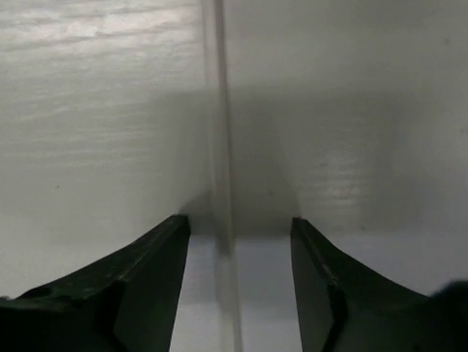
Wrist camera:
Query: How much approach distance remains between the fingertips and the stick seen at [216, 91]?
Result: approx. 0.026 metres
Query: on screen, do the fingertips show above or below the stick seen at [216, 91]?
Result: below
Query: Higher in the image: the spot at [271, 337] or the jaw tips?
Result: the jaw tips
